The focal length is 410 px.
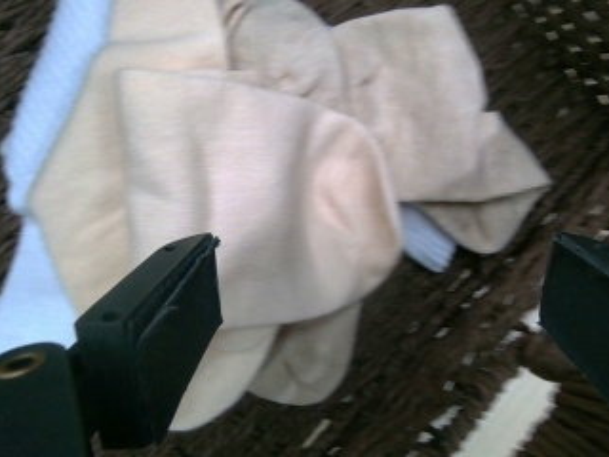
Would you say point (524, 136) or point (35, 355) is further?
point (524, 136)

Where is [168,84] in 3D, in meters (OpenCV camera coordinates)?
(-0.043, -0.046, 0.137)

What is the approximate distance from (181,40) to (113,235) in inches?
2.77

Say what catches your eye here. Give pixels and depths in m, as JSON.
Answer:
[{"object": "pale blue cloth", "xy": [52, 94], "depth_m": 0.150}, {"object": "beige cloth", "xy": [271, 191], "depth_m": 0.142}]

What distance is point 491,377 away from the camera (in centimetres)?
13.4

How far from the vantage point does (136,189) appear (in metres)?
0.135

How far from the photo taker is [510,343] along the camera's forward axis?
138mm

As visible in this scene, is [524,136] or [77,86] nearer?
[77,86]

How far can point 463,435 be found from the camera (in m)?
0.131

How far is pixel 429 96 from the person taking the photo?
0.171m

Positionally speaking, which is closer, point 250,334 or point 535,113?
point 250,334

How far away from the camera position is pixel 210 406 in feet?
0.457

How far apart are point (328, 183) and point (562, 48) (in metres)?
0.145

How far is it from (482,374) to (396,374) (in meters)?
0.049

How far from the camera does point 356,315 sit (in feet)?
0.598

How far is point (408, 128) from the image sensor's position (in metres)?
0.175

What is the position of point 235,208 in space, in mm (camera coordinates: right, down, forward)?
(-22, -7, 139)

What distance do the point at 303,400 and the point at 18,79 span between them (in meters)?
0.172
